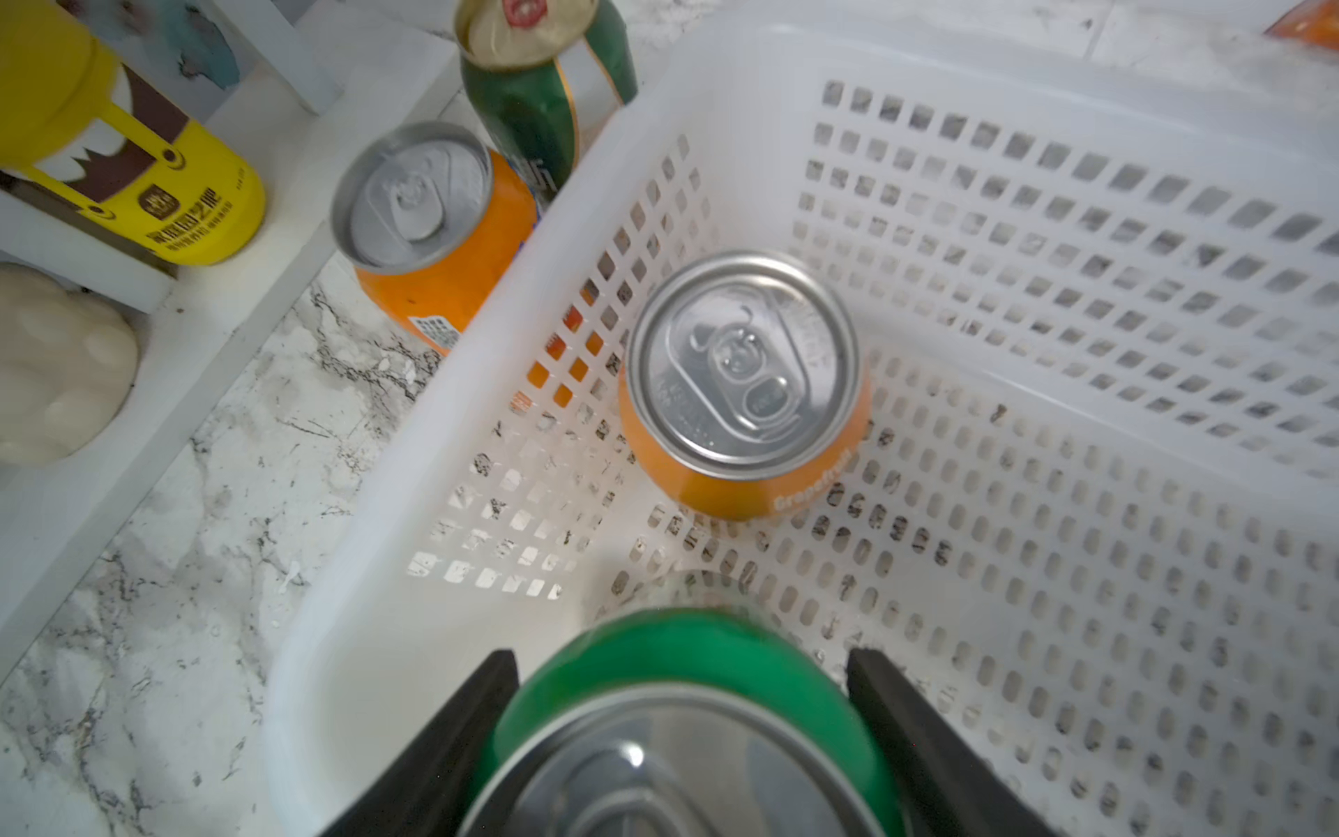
the silver can at (741,393) width estimate:
2 in
Euclidean the basket at (1067,231)–the dark green can at (551,77):
7 in
lens-to-silver can at (741,393) distance:
4 in
